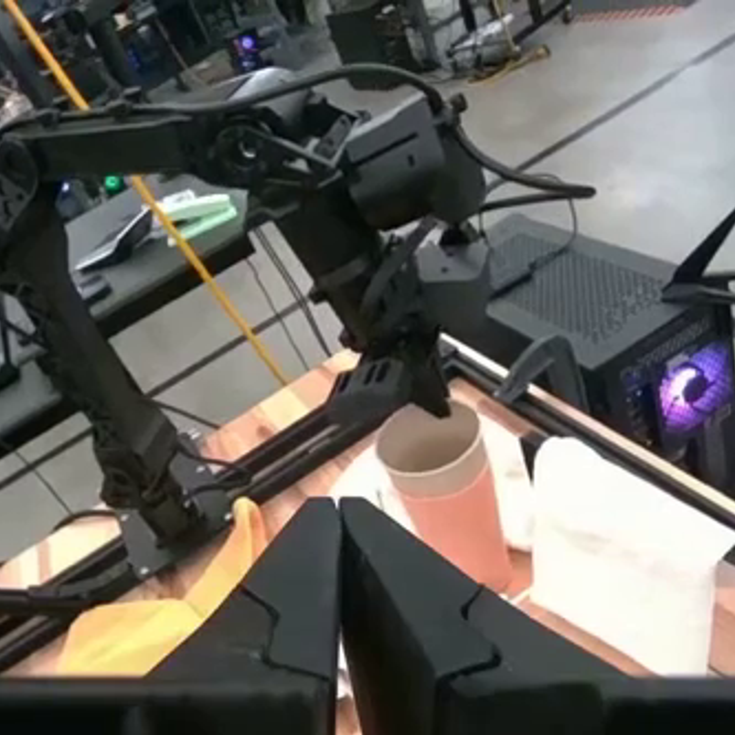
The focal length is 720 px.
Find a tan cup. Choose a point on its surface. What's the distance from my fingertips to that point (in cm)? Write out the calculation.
Where the fingertips would meet: pixel (346, 525), depth: about 10.9 cm
Tan cup: pixel (442, 442), depth: about 56.9 cm
Forward = object depth - fingertip depth = 56.9 - 10.9 = 46.0 cm
Right of the fingertips: about 12.1 cm
Down from the fingertips: about 1.3 cm
Total distance = sqrt(forward^2 + right^2 + down^2) = sqrt(46.0^2 + 12.1^2 + 1.3^2) = 47.6 cm
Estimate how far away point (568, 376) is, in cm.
77.9
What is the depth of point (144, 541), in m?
0.79
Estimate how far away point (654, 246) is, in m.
2.40
